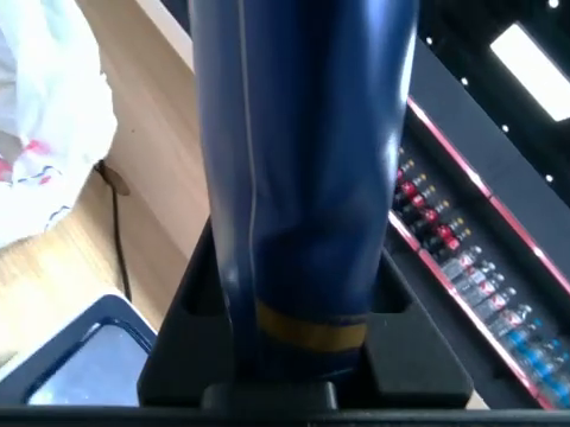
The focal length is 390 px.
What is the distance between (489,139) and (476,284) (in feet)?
2.431

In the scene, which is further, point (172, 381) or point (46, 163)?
point (46, 163)

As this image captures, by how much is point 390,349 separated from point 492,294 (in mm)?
2073

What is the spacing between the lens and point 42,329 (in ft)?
0.722

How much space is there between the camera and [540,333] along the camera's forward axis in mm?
1853

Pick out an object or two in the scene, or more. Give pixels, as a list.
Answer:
- blue packet [303,154]

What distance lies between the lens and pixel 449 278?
1902mm

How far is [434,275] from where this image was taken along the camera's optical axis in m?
1.881

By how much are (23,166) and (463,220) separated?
77.48 inches

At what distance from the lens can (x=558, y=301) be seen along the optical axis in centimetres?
185.9

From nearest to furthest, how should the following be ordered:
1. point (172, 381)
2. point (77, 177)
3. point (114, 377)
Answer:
point (172, 381) → point (114, 377) → point (77, 177)

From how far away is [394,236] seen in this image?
6.332ft

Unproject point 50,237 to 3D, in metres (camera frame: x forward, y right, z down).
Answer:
(0.284, -0.183, 0.019)

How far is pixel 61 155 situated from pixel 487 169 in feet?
6.893

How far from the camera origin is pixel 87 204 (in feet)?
1.187

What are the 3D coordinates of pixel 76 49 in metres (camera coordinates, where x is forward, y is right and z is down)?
(0.306, -0.174, -0.137)

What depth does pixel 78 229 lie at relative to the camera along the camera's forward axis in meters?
0.322
